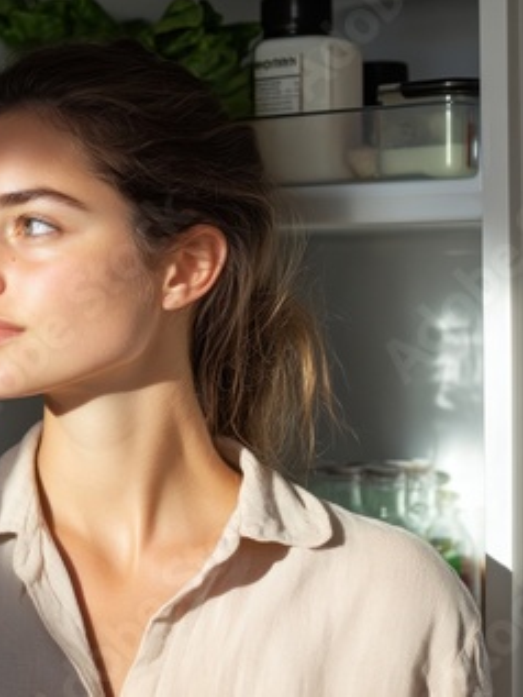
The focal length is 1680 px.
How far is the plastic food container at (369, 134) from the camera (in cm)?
139.6
